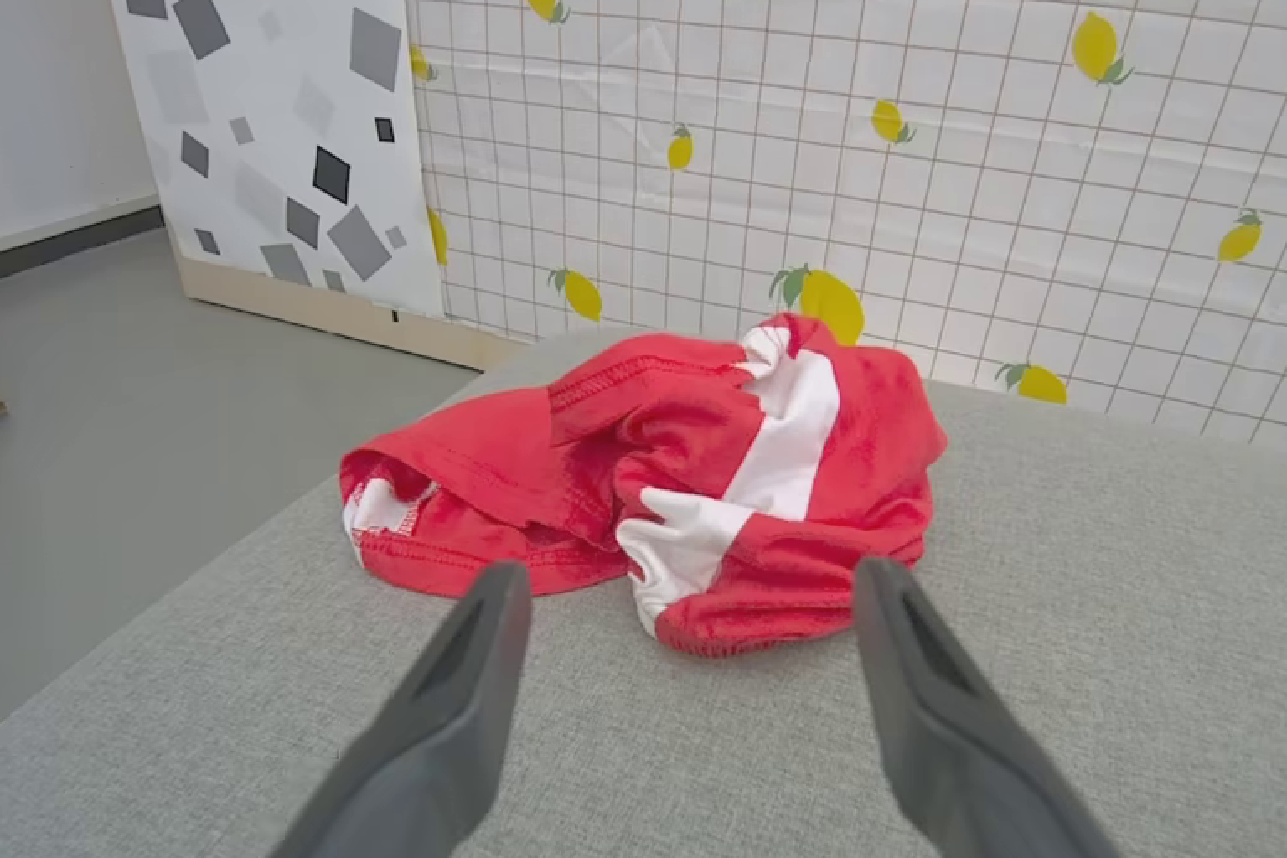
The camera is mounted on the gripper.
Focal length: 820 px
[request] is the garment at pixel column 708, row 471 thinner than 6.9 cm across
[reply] no
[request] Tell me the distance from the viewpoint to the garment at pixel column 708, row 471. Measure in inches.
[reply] Approximately 10.8 in.
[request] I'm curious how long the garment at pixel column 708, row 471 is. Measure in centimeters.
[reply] It's 22.4 cm long.
